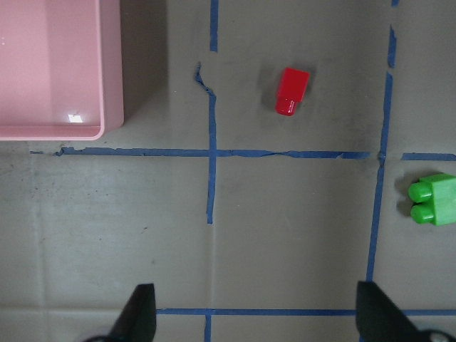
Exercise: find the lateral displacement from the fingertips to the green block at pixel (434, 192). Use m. 0.26 m right
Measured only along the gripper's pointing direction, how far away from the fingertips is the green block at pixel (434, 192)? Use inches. 11 in
